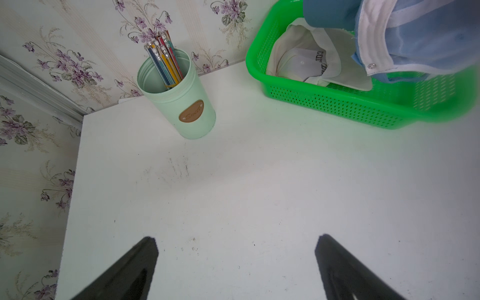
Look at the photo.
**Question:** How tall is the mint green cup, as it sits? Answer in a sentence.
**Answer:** I'd say 15.4 cm.

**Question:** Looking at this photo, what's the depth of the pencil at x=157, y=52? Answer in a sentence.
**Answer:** The depth is 28.8 cm.

